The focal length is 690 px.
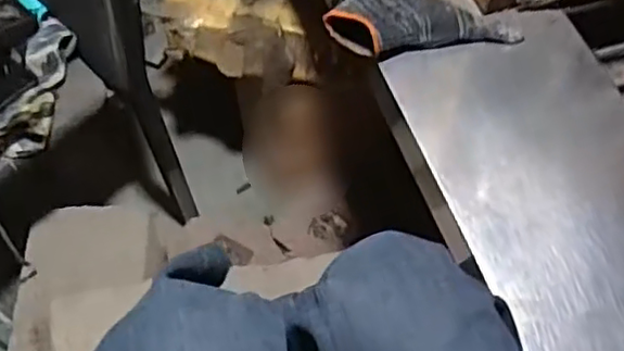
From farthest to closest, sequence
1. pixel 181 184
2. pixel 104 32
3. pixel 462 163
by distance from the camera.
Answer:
pixel 181 184 > pixel 104 32 > pixel 462 163

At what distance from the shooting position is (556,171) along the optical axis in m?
0.610

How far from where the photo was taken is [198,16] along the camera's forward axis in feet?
3.563

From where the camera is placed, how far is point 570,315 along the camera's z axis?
0.544 meters

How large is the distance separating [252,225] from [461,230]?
2.625 ft

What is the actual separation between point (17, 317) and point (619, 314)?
2.857 feet

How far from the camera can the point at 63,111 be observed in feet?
3.146

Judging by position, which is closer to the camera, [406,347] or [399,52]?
[406,347]

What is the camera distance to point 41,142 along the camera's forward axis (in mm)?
923

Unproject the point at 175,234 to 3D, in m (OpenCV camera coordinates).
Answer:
(-0.255, 0.110, 1.280)

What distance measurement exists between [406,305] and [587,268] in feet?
0.744

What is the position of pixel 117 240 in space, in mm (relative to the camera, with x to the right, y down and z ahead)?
(-319, 108, 1124)

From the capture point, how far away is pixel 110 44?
938 mm

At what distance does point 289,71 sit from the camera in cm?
107.3

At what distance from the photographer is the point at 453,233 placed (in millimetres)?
597

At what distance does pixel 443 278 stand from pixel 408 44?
1.006 ft

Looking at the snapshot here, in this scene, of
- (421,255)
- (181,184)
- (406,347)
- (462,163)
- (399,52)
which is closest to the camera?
(406,347)

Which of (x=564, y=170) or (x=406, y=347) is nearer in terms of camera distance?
(x=406, y=347)

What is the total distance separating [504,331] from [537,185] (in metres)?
0.207

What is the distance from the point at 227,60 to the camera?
1100mm

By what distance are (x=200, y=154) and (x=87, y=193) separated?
266mm

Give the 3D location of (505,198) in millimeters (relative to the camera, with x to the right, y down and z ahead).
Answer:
(166, 20, 595)
